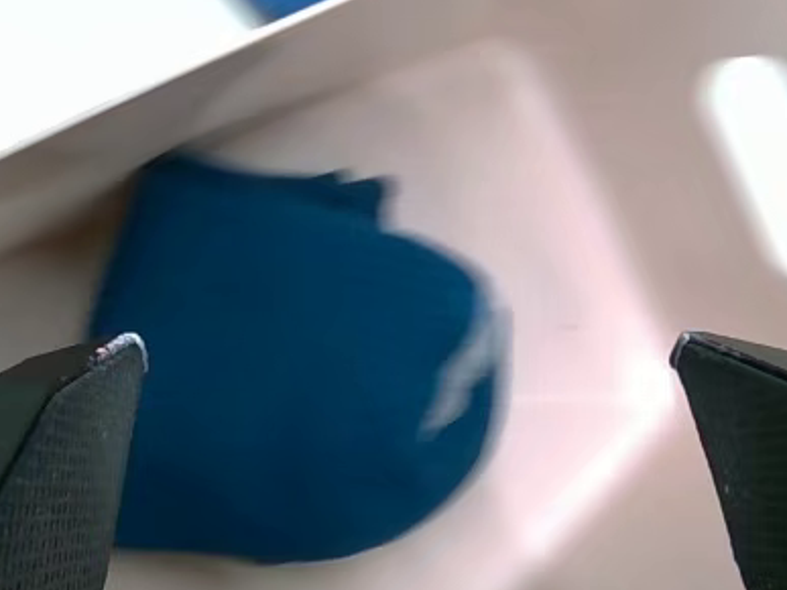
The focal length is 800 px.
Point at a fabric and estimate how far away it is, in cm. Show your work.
Location: (320, 389)
Edges: (272, 561), (314, 177)
Span in the image = √((314 - 272)² + (561 - 177)²) = 386 px
Real span ≈ 9.5 cm
Depth = focal length × real span / span in the image = 800 × 9.5 / 386 = 19.7 cm
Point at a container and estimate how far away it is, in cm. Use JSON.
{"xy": [537, 80], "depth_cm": 24.7}
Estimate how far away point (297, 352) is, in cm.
18.0
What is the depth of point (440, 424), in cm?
18.7
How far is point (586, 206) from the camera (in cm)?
26.0
